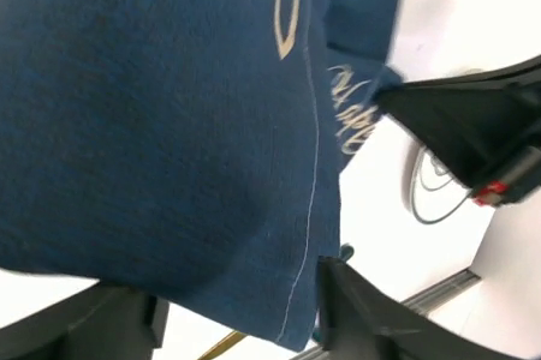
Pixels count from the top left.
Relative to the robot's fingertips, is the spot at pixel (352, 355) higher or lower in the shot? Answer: lower
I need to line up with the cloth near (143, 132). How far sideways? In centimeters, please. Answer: left by 2.3 cm
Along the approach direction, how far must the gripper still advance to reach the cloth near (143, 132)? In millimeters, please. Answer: about 9 mm
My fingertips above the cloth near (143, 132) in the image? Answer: no
